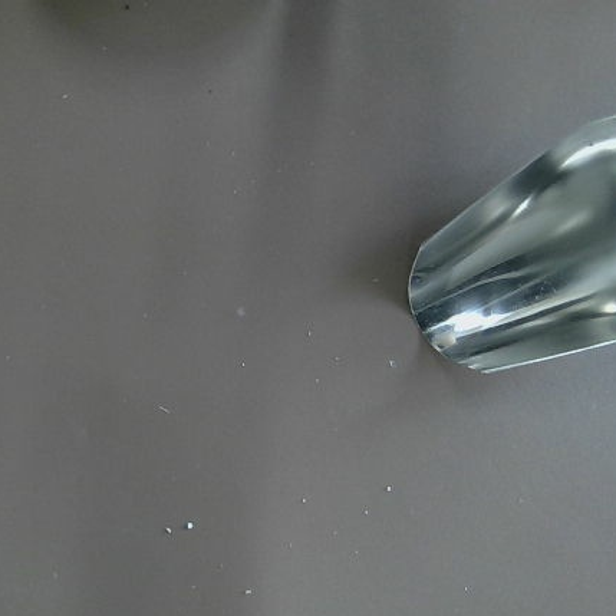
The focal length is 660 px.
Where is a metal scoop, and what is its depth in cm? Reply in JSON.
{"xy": [579, 254], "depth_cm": 31.2}
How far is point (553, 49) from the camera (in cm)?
33.9
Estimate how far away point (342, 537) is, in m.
0.334
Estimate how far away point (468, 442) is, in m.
0.332
